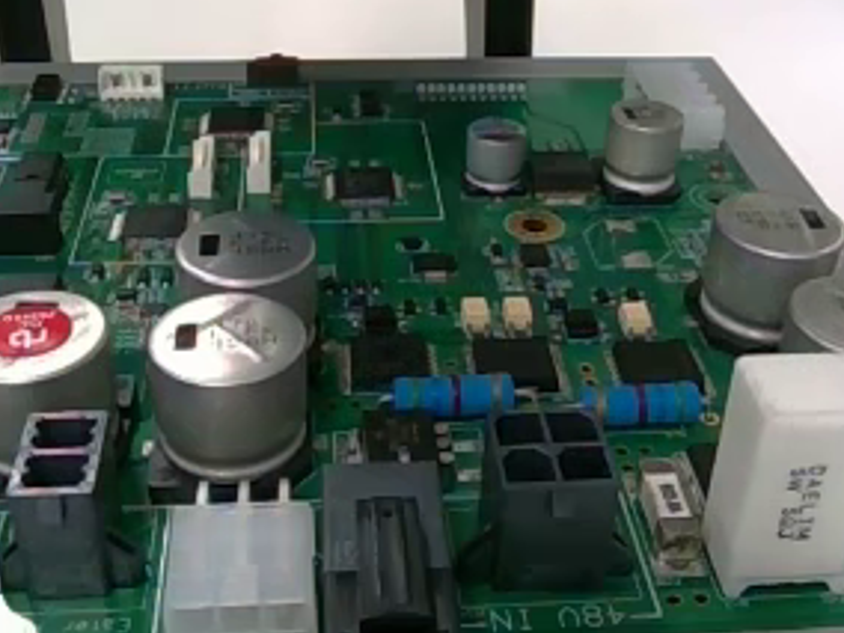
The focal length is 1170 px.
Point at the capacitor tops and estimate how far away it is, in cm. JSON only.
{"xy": [239, 346], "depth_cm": 13.3}
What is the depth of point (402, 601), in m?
0.107
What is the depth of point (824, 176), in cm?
51.3
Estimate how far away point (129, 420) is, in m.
0.142
